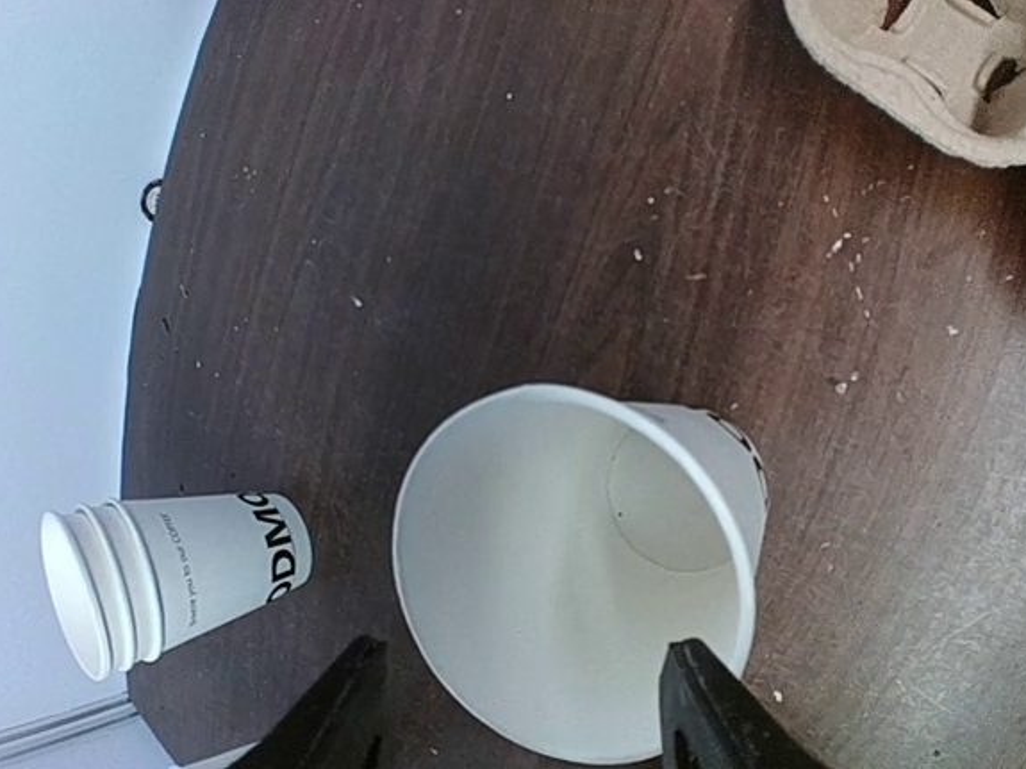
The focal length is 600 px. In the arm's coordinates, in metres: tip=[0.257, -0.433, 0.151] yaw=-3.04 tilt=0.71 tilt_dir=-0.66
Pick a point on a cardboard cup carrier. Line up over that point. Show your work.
Cardboard cup carrier: at (937, 11)
Spot straight below the gripper: (722, 516)
Offset right in the picture ≈ 0.096 m
Offset up in the picture ≈ 0.182 m
Picture right, in the arm's axes = (cos(yaw), sin(yaw)) = (cos(-3.04), sin(-3.04)) = (-0.995, -0.101)
Picture up, in the arm's axes = (-sin(yaw), cos(yaw)) = (0.101, -0.995)
Move = offset right · picture right + offset up · picture up = 0.096 · (-0.995, -0.101) + 0.182 · (0.101, -0.995) = (-0.077, -0.191) m
New position = tip + move = (0.257, -0.433) + (-0.077, -0.191) = (0.180, -0.624) m
Length of the move = √((-0.077)² + (-0.191)²) = 0.206 m
Already lined up (within 0.02 m)? 0.206 ≥ 0.02, so no
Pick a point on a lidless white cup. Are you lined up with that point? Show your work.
Lidless white cup: at (152, 573)
Spot straight below the gripper: (722, 516)
Offset right in the picture ≈ -0.222 m
Offset up in the picture ≈ -0.042 m
Picture right, in the arm's axes = (cos(yaw), sin(yaw)) = (cos(-3.04), sin(-3.04)) = (-0.995, -0.101)
Picture up, in the arm's axes = (-sin(yaw), cos(yaw)) = (0.101, -0.995)
Move = offset right · picture right + offset up · picture up = -0.222 · (-0.995, -0.101) + (-0.042) · (0.101, -0.995) = (0.217, 0.064) m
New position = tip + move = (0.257, -0.433) + (0.217, 0.064) = (0.474, -0.369) m
Length of the move = √(0.217² + 0.064²) = 0.226 m
Lined up (within 0.02 m)? 0.226 ≥ 0.02, so no
